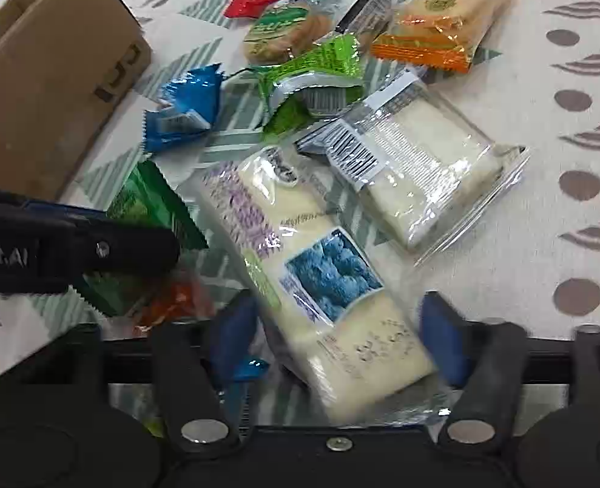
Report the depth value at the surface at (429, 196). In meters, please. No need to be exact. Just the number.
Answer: 0.15
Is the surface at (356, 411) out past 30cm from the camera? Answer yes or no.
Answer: no
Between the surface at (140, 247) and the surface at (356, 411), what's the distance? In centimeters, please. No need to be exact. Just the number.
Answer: 9
